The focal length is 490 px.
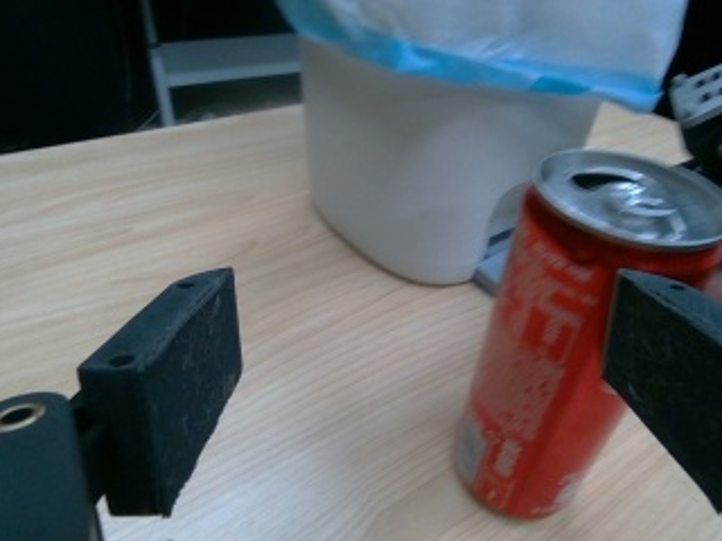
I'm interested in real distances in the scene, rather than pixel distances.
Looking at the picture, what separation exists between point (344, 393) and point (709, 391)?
20.5 cm

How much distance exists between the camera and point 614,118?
1.975ft

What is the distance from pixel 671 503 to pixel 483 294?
0.503 feet

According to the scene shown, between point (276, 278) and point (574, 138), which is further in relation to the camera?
point (276, 278)

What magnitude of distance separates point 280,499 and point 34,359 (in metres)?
0.159

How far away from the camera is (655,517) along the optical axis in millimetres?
213

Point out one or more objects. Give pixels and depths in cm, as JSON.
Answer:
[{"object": "can", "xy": [571, 339], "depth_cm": 14.4}]

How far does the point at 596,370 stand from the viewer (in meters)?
0.149

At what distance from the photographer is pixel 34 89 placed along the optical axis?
1.512 metres

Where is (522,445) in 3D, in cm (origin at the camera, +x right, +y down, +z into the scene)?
(6.0, 6.5, 17.9)

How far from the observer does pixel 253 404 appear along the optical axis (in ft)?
0.825

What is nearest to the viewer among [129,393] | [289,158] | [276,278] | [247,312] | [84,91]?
[129,393]

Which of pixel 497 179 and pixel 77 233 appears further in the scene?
pixel 77 233

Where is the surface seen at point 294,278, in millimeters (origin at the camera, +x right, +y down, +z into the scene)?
(-44, 5, 330)

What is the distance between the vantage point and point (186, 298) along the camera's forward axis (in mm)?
83

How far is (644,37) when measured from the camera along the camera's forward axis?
0.238 m

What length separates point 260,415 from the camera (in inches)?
9.70

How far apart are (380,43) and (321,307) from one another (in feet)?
0.515
